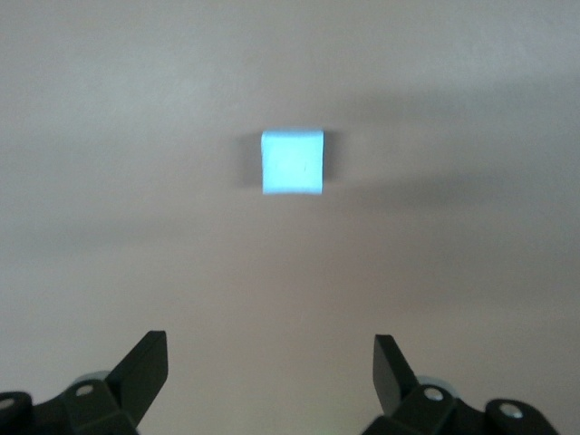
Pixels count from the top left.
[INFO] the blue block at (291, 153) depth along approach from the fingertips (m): 0.192
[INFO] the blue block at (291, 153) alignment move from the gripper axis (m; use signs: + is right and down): (0.009, -0.112)
